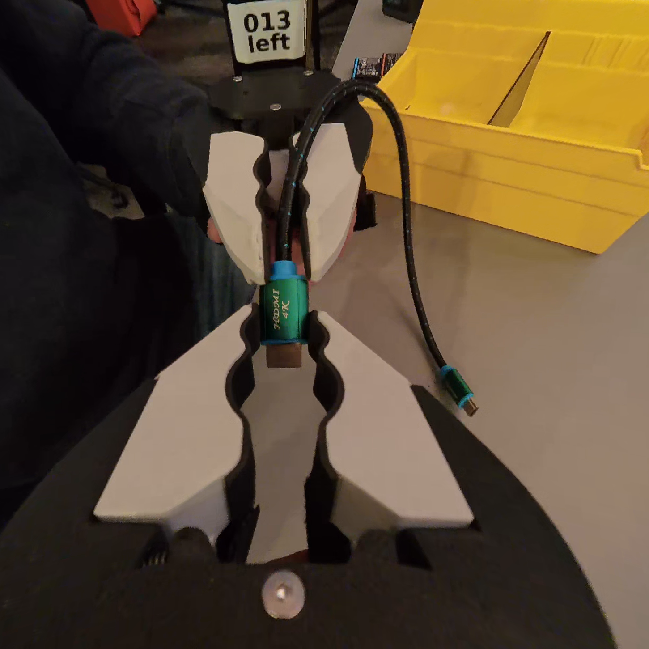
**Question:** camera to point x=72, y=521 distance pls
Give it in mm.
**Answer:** About 55 mm

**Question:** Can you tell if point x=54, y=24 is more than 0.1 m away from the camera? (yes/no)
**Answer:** Yes

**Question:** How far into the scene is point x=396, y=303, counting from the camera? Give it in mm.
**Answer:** About 355 mm

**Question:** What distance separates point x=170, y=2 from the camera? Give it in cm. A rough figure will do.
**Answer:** About 261 cm

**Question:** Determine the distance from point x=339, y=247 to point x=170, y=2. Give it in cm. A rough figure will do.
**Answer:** About 353 cm

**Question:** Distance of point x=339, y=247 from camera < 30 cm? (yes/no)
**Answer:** Yes

